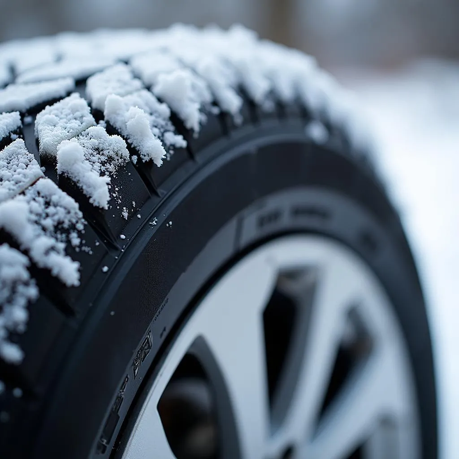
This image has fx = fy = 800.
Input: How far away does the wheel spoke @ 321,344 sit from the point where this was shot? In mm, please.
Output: Close to 586 mm.
